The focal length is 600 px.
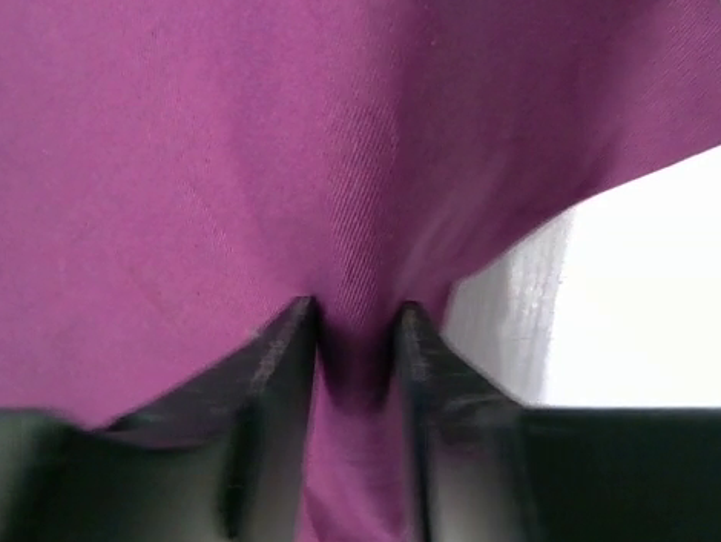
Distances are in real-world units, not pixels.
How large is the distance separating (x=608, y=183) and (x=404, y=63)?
2.60 inches

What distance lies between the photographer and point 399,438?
0.485 feet

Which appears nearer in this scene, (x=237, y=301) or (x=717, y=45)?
(x=717, y=45)

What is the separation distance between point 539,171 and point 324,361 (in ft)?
0.225

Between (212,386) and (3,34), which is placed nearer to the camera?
(212,386)

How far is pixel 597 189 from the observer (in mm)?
150

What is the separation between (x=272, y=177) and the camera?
0.138 meters

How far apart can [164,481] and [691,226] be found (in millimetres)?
146

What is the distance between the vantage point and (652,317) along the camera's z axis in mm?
166

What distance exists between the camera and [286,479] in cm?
10.9

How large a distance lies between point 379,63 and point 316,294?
54 mm

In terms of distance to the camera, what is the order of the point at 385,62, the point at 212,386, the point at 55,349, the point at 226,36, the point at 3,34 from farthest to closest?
the point at 55,349 → the point at 3,34 → the point at 226,36 → the point at 385,62 → the point at 212,386

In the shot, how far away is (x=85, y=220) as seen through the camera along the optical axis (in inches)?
7.10

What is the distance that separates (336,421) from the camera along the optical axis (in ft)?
0.492

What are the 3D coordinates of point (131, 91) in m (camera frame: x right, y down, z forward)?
(-0.061, -0.047, 0.158)

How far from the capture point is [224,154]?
15.0cm

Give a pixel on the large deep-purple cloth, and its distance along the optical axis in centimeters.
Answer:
[283, 72], 12.7 centimeters

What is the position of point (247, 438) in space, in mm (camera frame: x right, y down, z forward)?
(-14, 21, 78)
